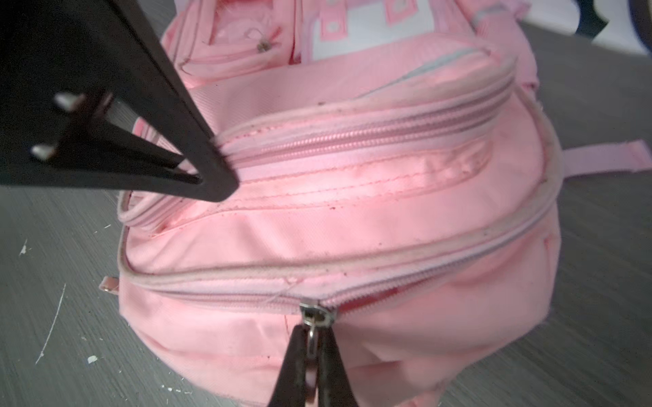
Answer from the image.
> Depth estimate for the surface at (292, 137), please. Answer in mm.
About 87 mm
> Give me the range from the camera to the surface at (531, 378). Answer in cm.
About 17 cm
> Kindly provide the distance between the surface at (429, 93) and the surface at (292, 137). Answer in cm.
About 5 cm
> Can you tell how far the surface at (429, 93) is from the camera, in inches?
About 3 in
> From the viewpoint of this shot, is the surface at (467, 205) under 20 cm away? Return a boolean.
True
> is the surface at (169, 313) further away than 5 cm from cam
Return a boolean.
True
